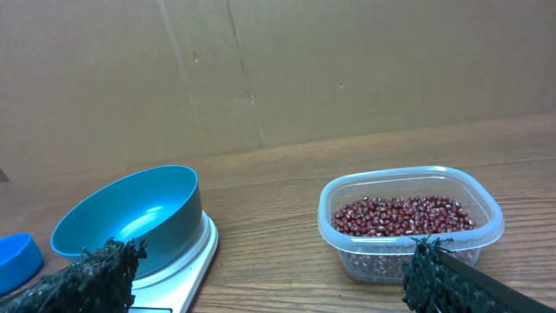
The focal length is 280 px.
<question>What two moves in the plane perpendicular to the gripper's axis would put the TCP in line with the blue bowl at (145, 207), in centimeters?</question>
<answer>Shift 19.2 cm to the left and 16.9 cm down.</answer>
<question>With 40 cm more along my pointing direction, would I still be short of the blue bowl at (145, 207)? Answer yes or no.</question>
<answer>no</answer>
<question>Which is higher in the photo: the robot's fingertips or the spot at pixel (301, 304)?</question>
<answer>The robot's fingertips are higher in the photo.</answer>
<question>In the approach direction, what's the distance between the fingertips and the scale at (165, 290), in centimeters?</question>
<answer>Approximately 14.3 cm.</answer>
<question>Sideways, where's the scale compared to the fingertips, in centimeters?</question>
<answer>Roughly 12.1 cm to the left.</answer>
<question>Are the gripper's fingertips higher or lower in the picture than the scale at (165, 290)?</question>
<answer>The gripper's fingertips are higher in the picture.</answer>
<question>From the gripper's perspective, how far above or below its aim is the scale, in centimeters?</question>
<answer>18.9 cm down in the tool frame.</answer>
